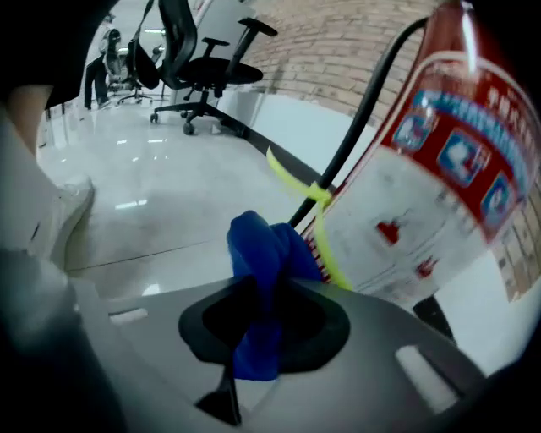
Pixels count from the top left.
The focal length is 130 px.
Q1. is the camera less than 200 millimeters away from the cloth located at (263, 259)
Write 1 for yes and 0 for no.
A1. 1

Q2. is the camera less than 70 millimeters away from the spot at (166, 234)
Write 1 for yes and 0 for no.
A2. 0

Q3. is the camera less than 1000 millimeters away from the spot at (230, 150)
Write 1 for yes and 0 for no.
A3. 1

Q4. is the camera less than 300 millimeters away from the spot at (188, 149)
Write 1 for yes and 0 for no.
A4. 0

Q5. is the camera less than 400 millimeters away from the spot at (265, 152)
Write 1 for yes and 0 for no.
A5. 0

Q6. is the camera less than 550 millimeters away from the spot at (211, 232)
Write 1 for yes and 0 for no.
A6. 1

